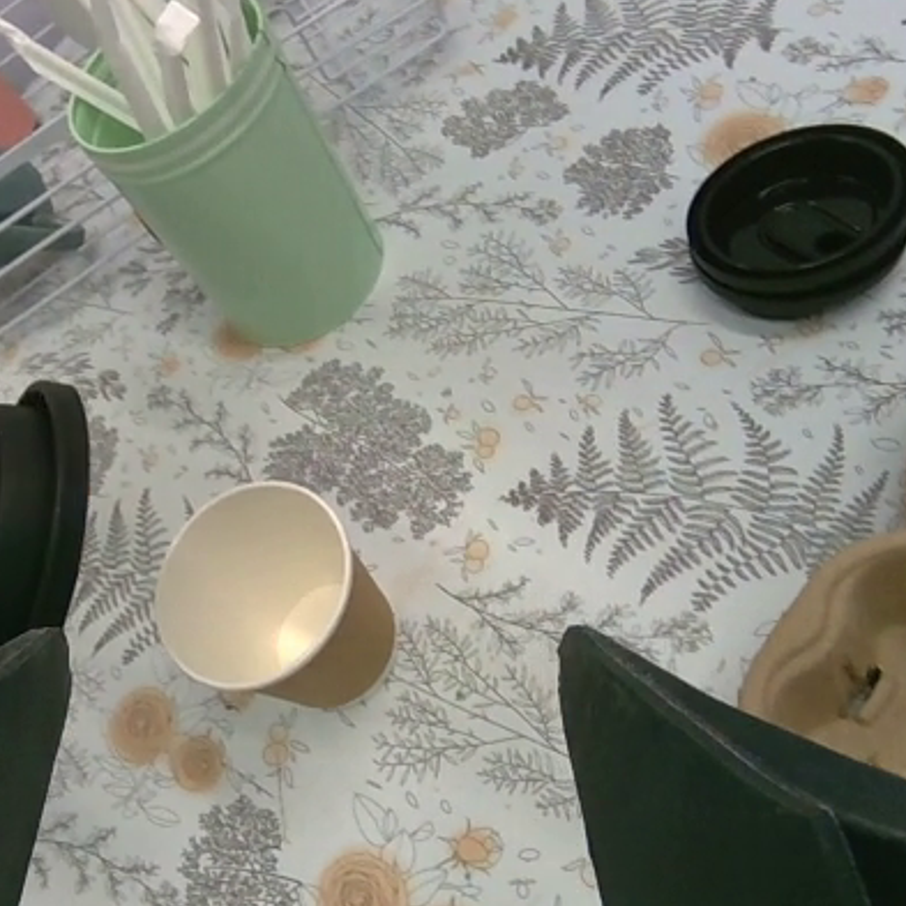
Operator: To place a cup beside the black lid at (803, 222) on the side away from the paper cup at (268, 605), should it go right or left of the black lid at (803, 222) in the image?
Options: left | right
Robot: right
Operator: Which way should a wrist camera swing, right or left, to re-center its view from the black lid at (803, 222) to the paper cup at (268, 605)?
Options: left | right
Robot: left
